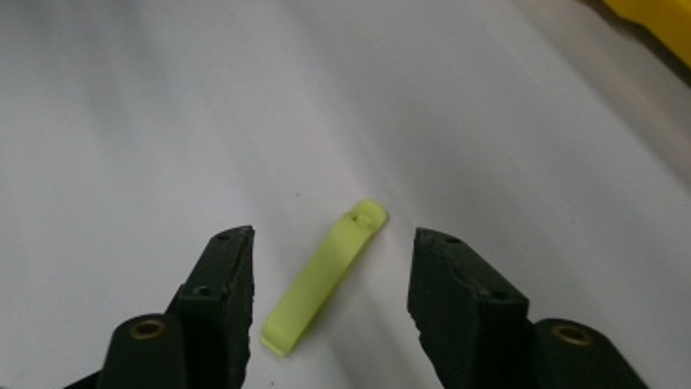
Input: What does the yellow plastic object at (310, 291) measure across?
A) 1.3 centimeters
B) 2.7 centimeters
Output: A) 1.3 centimeters
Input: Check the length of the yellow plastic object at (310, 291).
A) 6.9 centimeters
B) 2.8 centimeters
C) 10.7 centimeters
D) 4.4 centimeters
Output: A) 6.9 centimeters
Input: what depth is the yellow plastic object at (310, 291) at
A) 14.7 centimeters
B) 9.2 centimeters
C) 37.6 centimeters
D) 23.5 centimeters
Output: A) 14.7 centimeters
